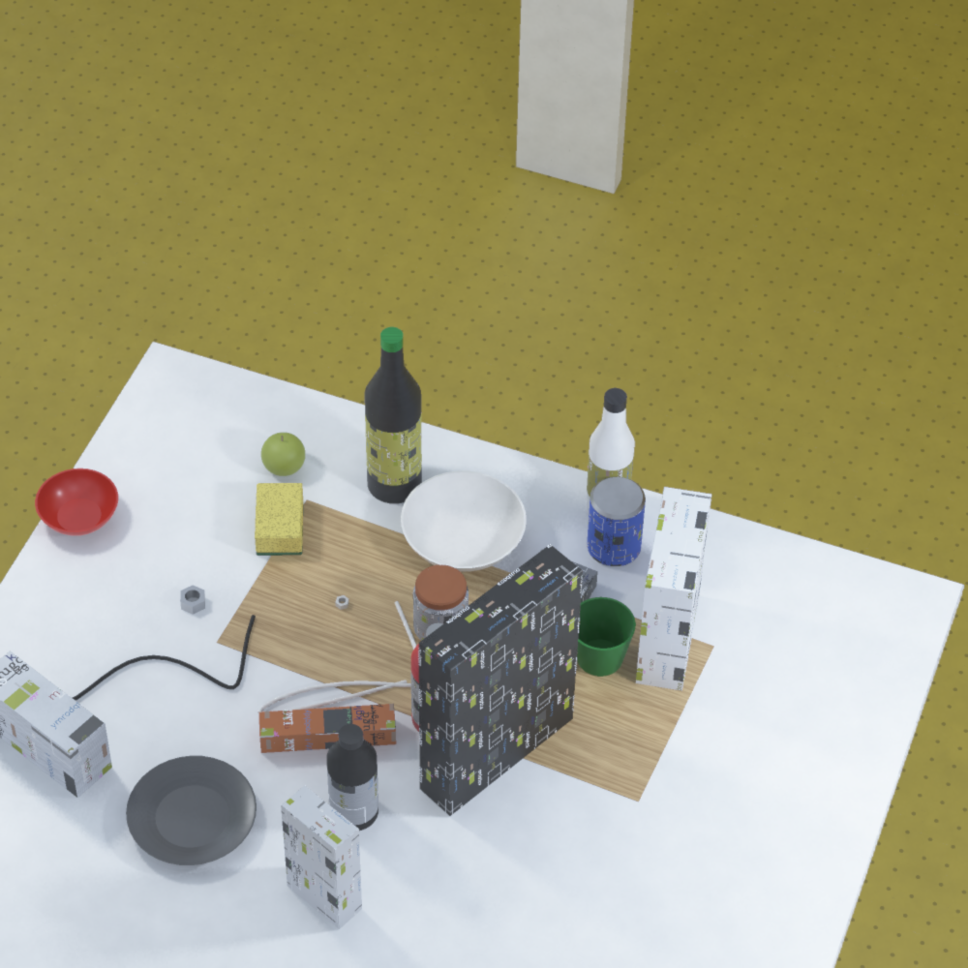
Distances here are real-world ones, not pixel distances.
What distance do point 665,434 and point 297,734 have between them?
4.492ft

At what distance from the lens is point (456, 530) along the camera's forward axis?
3.726 m

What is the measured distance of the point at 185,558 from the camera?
3.697 meters

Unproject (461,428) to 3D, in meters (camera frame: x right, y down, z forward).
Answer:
(-0.039, -0.095, 4.662)

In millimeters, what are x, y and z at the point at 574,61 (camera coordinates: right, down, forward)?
(160, -747, 4822)

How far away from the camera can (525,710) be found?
3.412m

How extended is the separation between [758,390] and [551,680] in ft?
4.688

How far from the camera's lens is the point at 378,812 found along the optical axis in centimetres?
343.5

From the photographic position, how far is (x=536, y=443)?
4642 millimetres

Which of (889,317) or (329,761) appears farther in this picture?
(889,317)

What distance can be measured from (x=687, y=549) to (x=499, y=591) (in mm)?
300

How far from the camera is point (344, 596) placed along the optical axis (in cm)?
364.6

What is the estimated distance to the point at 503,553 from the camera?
368.3 centimetres

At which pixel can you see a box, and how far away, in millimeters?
[51, 727], 3397 millimeters

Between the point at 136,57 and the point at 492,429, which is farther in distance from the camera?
the point at 136,57

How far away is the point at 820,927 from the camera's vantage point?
3.343 meters

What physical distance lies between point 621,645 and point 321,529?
0.475 meters

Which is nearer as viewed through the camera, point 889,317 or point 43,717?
point 43,717
